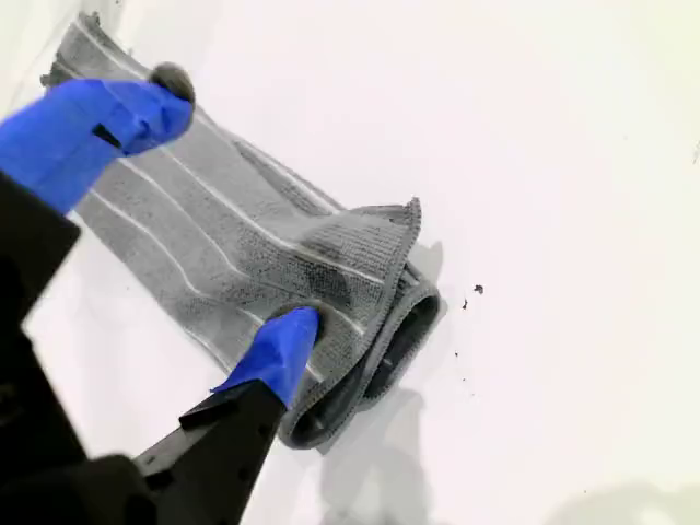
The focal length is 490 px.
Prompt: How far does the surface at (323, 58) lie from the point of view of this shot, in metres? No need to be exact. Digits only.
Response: 0.26

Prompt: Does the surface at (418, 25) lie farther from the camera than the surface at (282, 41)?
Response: no

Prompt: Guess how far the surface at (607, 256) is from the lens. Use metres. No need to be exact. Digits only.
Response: 0.18

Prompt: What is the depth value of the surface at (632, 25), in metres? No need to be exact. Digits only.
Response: 0.18

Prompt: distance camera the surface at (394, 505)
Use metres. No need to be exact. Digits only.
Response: 0.21

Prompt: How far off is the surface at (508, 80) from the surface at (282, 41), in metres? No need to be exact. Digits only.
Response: 0.13

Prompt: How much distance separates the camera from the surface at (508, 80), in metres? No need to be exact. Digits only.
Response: 0.20

